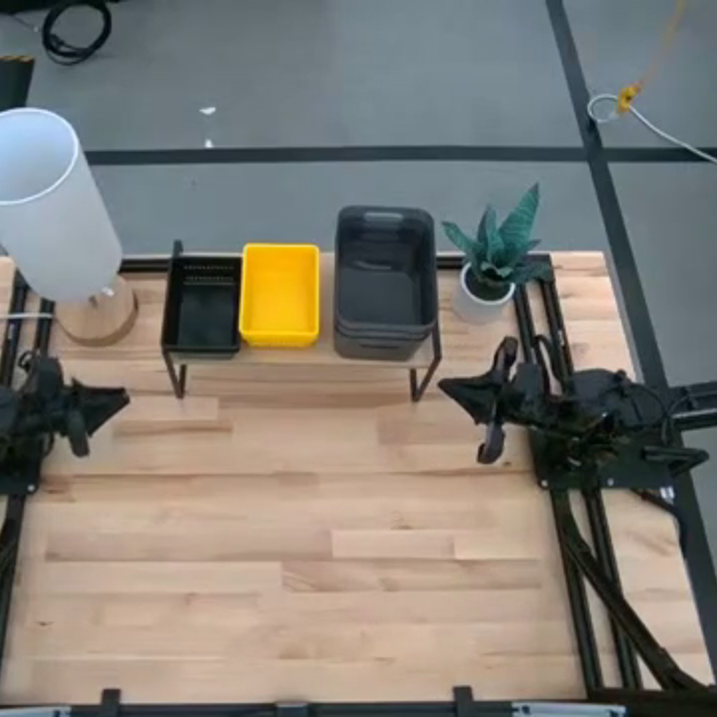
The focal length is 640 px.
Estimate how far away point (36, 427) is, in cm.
86.9
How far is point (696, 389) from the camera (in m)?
0.87
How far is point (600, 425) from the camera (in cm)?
87.0
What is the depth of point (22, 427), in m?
0.86
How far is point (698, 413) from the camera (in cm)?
87.5
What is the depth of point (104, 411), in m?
0.91
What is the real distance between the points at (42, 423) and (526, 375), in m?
0.65
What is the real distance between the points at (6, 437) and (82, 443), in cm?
11.0
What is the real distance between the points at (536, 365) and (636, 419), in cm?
16.4
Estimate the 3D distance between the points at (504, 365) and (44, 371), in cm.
64.0
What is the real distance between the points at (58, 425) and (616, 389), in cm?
73.4
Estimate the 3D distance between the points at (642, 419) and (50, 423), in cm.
80.2
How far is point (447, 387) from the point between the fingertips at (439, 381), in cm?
1.6
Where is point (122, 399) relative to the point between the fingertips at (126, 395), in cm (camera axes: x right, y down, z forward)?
-0.1, 0.5, -2.0
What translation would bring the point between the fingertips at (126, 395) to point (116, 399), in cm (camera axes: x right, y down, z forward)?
-0.8, 0.4, -2.7
